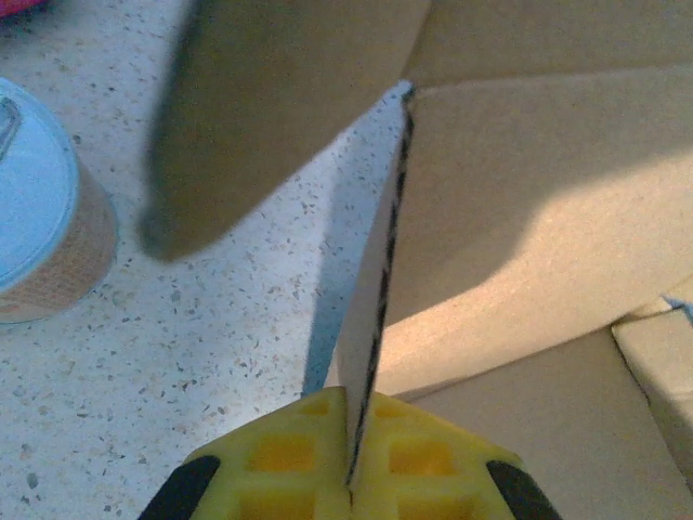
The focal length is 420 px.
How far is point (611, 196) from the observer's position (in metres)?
0.088

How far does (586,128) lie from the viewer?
6.4 cm

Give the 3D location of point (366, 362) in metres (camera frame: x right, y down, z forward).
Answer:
(0.003, 0.017, 0.068)

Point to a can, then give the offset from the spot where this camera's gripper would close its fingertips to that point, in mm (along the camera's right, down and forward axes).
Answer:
(43,228), offset (-92, -44, 31)

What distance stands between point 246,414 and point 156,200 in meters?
0.105

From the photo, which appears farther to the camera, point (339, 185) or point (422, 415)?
point (339, 185)

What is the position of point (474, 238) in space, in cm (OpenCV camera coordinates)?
(2.4, -0.4, 8.0)

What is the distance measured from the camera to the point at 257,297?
19.9 cm

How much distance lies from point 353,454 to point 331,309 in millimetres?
146

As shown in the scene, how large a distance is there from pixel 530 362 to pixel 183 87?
230mm

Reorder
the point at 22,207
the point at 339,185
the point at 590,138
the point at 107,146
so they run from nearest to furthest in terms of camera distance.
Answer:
the point at 590,138
the point at 22,207
the point at 107,146
the point at 339,185

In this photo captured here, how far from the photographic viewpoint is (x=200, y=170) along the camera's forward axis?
0.203 m

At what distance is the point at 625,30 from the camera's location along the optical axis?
5.3 cm

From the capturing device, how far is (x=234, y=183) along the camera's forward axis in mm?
205

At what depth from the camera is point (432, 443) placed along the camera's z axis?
2.75 inches

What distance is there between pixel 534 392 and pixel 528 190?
18.2 centimetres

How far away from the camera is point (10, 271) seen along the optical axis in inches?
4.71

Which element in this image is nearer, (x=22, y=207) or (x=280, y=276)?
(x=22, y=207)
